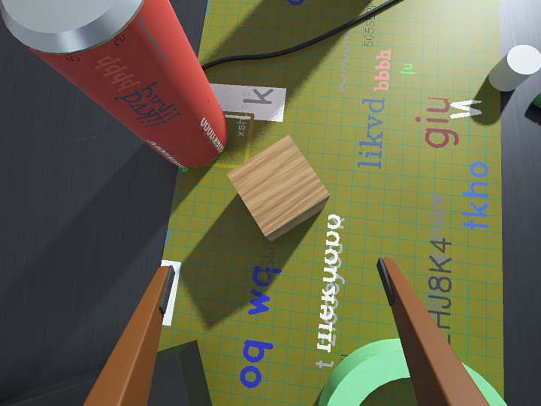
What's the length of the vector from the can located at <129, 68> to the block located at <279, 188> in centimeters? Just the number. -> 9.3
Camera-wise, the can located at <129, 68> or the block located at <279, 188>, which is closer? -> can
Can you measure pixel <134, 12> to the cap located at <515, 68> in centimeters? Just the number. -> 22.5
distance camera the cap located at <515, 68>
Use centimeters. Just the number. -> 20.3
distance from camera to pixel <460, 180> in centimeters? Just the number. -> 21.3
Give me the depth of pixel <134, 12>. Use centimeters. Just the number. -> 10.4
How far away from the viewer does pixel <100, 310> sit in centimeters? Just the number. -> 21.8
